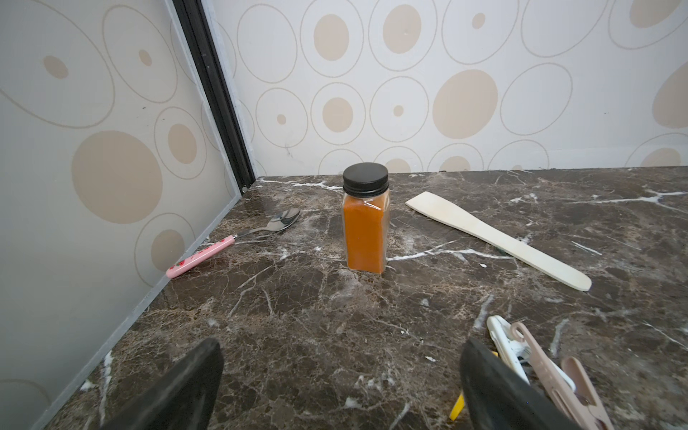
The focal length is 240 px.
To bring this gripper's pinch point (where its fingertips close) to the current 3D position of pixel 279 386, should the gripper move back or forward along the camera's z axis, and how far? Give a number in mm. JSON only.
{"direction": "forward", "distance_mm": 92}

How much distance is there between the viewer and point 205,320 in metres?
0.240

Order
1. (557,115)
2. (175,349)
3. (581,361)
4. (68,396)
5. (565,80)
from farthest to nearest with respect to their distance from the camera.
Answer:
1. (557,115)
2. (565,80)
3. (68,396)
4. (175,349)
5. (581,361)

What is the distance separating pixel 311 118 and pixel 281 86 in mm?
74

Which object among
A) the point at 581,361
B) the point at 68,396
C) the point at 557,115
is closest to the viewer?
the point at 581,361

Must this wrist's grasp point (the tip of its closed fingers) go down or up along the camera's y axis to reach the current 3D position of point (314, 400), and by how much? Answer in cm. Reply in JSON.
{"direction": "down", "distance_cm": 7.9}

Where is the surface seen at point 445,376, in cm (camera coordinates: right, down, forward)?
(7.9, 11.5, 18.2)

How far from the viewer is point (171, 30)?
1.212ft

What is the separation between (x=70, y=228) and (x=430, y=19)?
0.521 meters

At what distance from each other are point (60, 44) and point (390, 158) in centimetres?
45.7

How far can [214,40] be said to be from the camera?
0.414 metres

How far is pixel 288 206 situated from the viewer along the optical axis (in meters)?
0.397

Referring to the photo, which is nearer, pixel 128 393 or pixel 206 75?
pixel 128 393

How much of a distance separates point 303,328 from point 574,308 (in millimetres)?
244

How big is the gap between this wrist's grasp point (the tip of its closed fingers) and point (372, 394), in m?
0.113

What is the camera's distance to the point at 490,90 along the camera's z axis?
40.6cm

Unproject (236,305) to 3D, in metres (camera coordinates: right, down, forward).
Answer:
(-0.109, 0.090, 0.250)

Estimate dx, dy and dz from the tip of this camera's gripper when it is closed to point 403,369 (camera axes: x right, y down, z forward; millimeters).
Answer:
(49, 63, 93)

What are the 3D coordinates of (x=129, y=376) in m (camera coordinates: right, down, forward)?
(-0.179, 0.129, 0.204)

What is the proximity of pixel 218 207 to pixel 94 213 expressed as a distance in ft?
0.676

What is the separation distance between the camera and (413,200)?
1.206 ft

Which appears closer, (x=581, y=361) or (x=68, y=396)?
(x=581, y=361)

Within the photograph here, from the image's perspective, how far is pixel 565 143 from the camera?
1.408 feet

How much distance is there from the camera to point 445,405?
168mm

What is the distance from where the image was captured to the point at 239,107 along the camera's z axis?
47.0cm

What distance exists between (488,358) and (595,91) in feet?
1.722

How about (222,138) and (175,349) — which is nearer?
(175,349)
